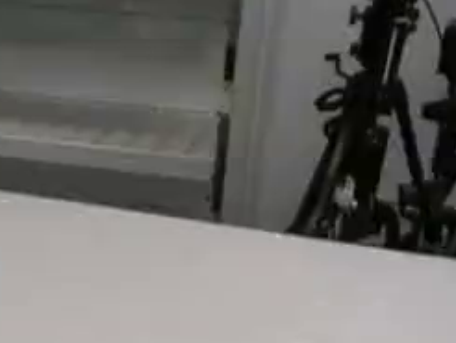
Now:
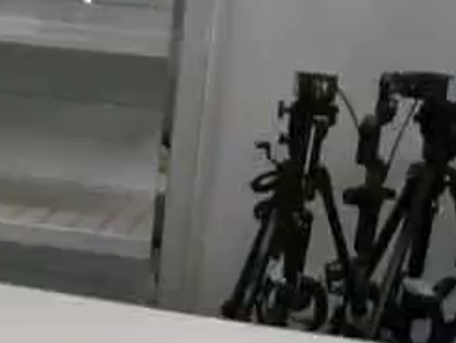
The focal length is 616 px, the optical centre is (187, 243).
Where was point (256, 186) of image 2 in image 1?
[322, 105]
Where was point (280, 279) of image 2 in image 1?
[349, 203]
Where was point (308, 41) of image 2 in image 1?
out of view
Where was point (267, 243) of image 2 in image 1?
[337, 163]
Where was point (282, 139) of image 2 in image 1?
[354, 50]
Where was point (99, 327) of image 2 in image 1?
[170, 246]
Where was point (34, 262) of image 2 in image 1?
[86, 189]
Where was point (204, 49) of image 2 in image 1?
out of view
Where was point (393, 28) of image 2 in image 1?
out of view
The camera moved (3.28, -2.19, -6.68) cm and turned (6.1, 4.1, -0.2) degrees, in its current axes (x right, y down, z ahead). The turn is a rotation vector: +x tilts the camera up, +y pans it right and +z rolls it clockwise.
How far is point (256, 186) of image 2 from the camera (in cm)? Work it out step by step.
Match in image 1: (322, 105)
Lens distortion: small
Corrected for the turn = (322, 105) rotated by (-6.1, -4.1, 0.2) degrees = (275, 174)
Parallax in x = 275 − 256 = 19 px
Pixels from centre = 275 − 187 = 88 px
Depth = (focal length × move right − pixels from centre × move ahead) / parallax = (616 × 3.28 − 88 × (-6.68)) / 19 = (2020.48 − (-587.84)) / 19 = 2608.32 / 19 = 137.3 cm
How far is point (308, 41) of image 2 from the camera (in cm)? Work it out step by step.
Match in image 1: out of view, so can't triangulate
Depth by eye ≈ 155.5 cm
